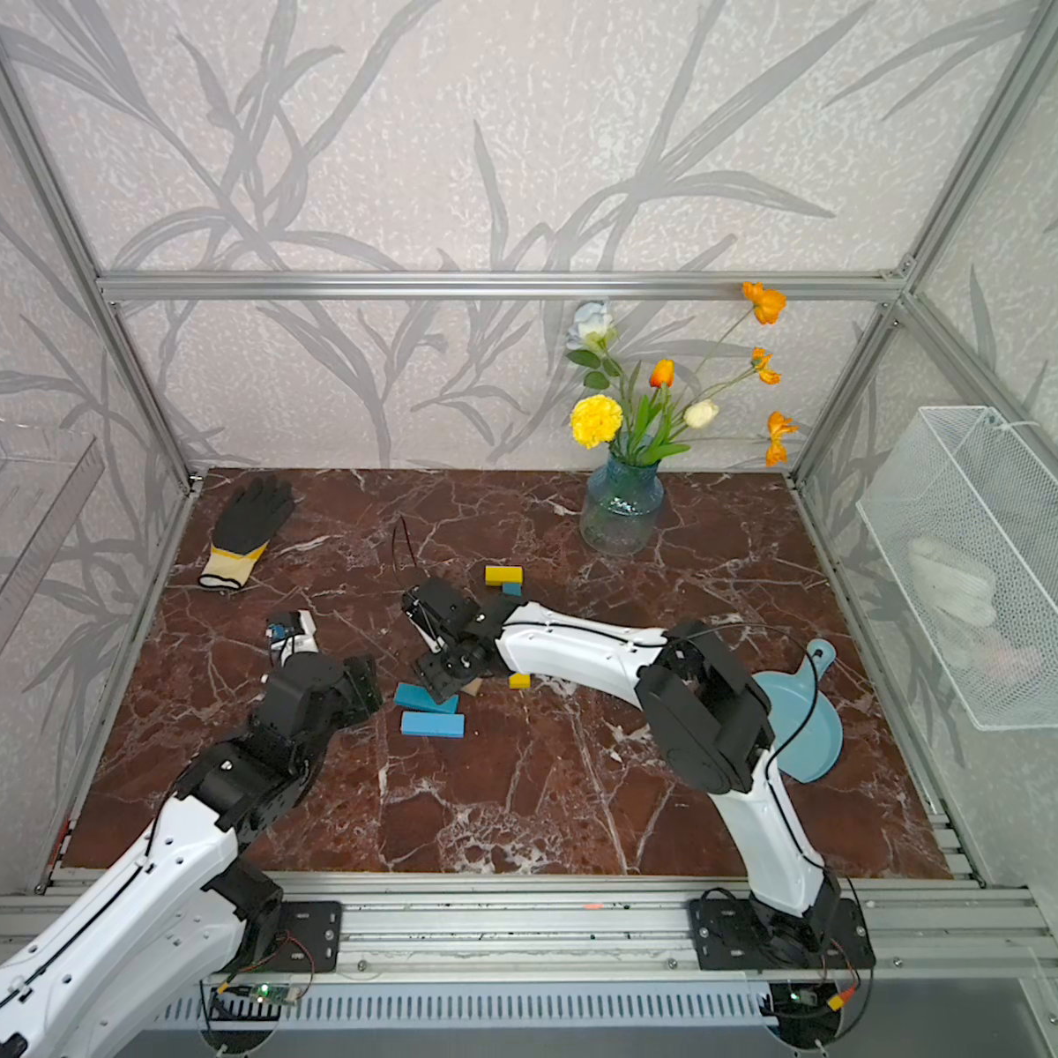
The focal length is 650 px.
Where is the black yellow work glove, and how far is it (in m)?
(247, 519), 1.156 m
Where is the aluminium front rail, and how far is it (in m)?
(472, 925), 0.770 m
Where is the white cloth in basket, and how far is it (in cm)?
(960, 589), 77.3 cm
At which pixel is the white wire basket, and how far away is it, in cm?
(1044, 626), 61.8 cm
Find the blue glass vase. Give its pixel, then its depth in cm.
(622, 495), 102.9 cm
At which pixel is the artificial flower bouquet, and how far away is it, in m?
(656, 412), 0.987 m
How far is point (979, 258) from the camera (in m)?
0.86
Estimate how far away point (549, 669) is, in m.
0.65
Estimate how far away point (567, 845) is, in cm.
82.0
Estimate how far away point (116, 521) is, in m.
1.06
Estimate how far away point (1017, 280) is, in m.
0.80
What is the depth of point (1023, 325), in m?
0.79
